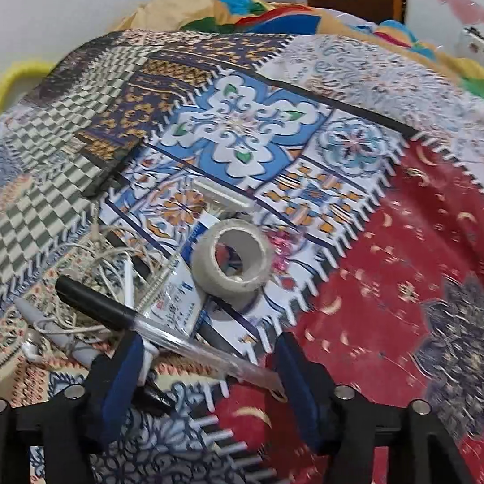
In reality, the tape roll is 4.2 cm wide.
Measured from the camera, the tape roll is 13.9 cm away.
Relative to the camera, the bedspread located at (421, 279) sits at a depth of 13.4 cm.
